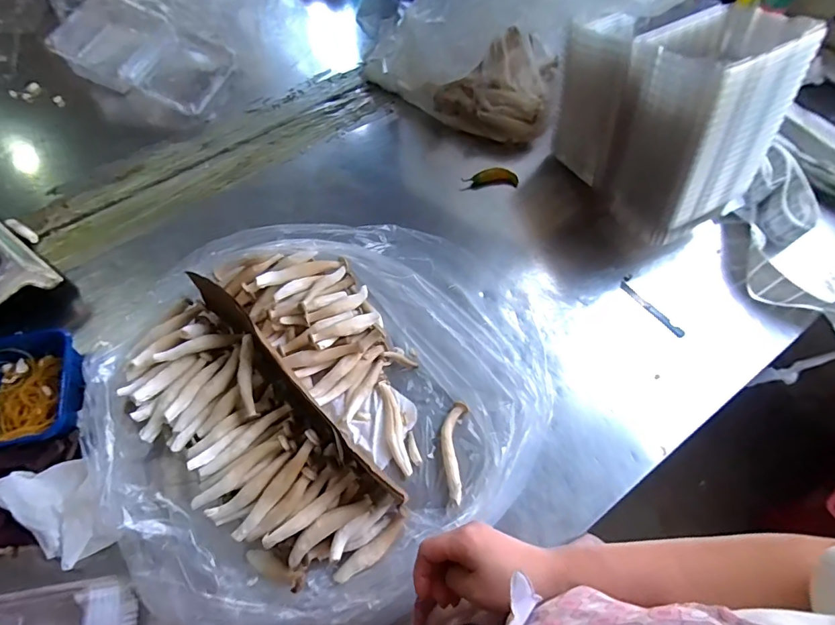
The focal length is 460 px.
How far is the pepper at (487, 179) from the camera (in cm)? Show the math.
Edge pixels: (463, 179), (517, 176)
Real size ≈ 9.3 cm
Size in the image = sqrt((517 - 463)^2 + (179 - 176)^2) = 54 px
Distance from the camera = focal length * real size / size in the image = 460 * 9.3 / 54 = 79.2 cm
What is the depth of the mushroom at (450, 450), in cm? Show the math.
Edge pixels: (460, 402), (453, 503)
Real size ≈ 12.8 cm
Size in the image = sqrt((460 - 453)^2 + (503 - 402)^2) = 101 px
Distance from the camera = focal length * real size / size in the image = 460 * 12.8 / 101 = 58.3 cm
